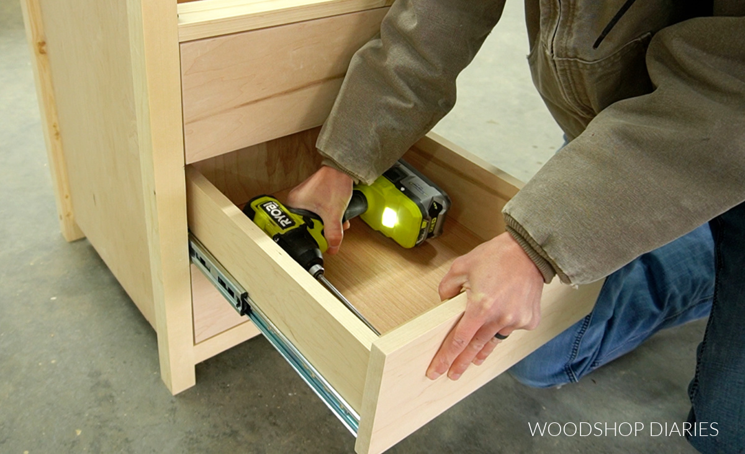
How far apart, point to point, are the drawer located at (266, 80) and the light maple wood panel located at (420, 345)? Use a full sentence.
Going straight from the drawer located at (266, 80) to the light maple wood panel located at (420, 345) covers 399mm.
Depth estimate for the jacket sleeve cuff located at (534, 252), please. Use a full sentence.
In this image, the depth of the jacket sleeve cuff located at (534, 252) is roughly 944mm.
